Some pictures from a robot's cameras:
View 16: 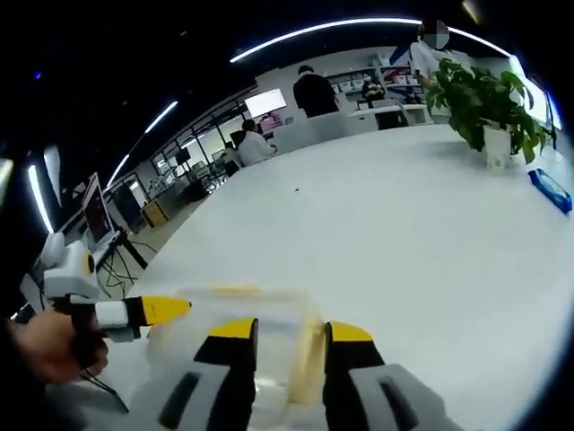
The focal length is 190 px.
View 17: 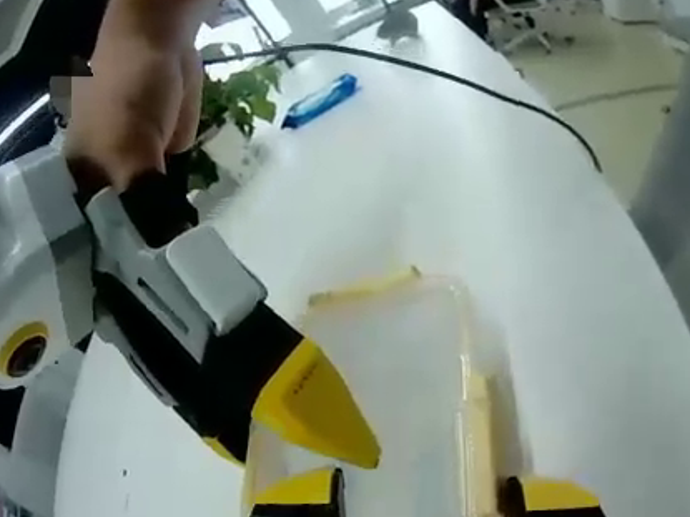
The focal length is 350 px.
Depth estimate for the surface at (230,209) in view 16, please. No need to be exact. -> From where the picture was taken, the surface at (230,209) in view 16 is about 59 centimeters away.
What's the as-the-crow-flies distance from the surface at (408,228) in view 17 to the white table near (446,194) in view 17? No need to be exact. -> The distance separating the surface at (408,228) in view 17 and the white table near (446,194) in view 17 is roughly 5 centimeters.
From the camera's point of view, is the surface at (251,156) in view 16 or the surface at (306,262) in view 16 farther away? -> Of the surface at (306,262) in view 16 and the surface at (251,156) in view 16, the more remote from the camera is the surface at (251,156) in view 16.
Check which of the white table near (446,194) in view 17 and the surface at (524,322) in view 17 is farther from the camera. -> Comparing the surface at (524,322) in view 17 and the white table near (446,194) in view 17, the more distant object is the white table near (446,194) in view 17.
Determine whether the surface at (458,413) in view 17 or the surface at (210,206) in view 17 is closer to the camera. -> For the surface at (458,413) in view 17 versus the surface at (210,206) in view 17, closer to the camera is the surface at (458,413) in view 17.
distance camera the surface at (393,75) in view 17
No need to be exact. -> The depth of the surface at (393,75) in view 17 is 65 centimeters.
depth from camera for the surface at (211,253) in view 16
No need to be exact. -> The image puts the surface at (211,253) in view 16 at a depth of 40 centimeters.
